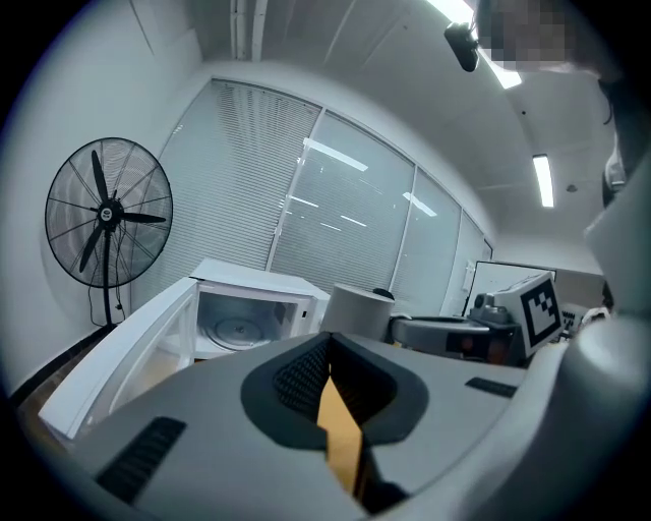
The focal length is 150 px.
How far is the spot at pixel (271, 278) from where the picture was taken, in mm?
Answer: 550
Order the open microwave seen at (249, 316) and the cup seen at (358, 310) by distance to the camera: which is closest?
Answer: cup
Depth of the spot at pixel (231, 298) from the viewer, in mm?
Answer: 551
